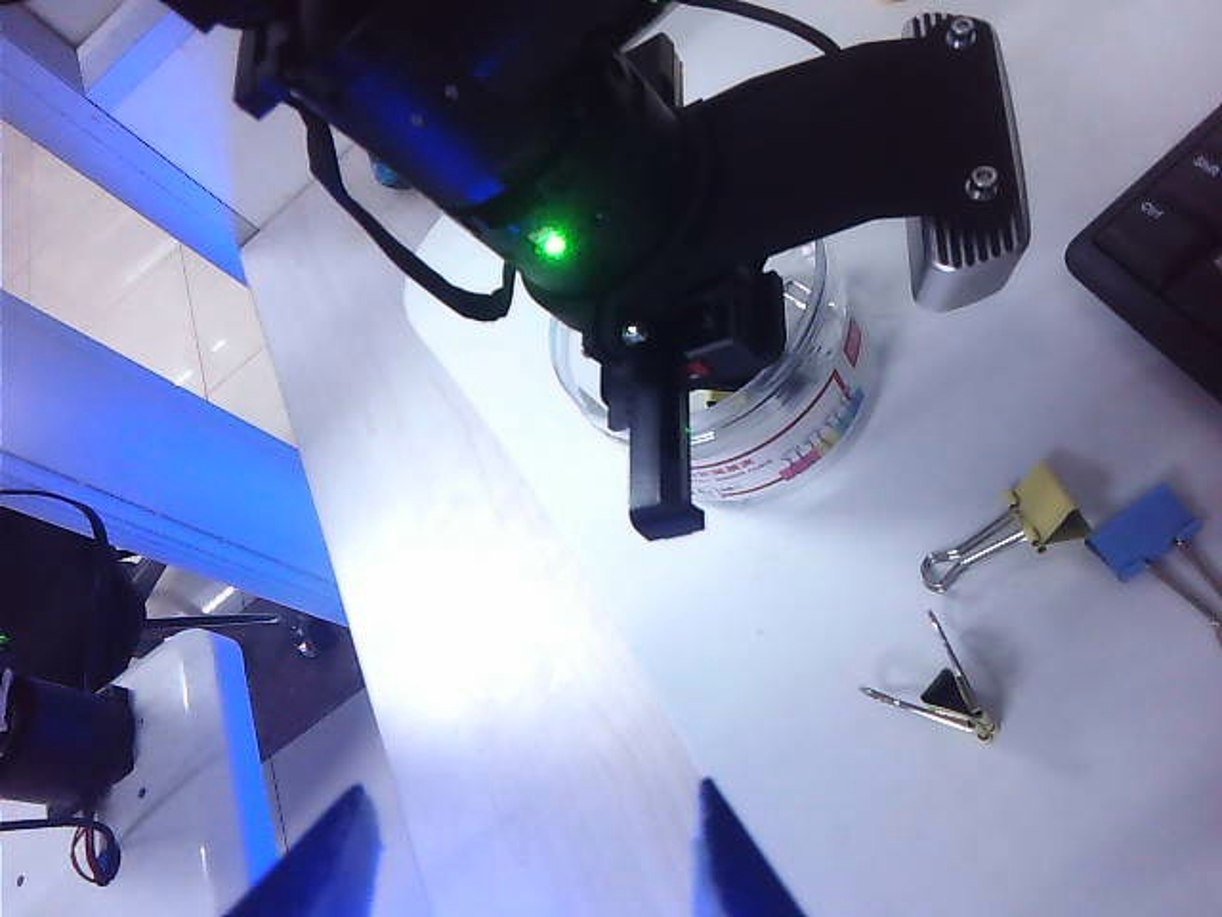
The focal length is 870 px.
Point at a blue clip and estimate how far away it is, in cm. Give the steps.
Pixel: (1156, 524)
Opposite edges: (1104, 561), (1184, 505)
Apparent size = √((1184 - 1104)² + (561 - 505)²) = 98 px
Physical size ≈ 2.6 cm
Depth = focal length × physical size / apparent size = 870 × 2.6 / 98 = 23.1 cm
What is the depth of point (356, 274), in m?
0.585
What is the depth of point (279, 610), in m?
1.525
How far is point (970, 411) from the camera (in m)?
0.287
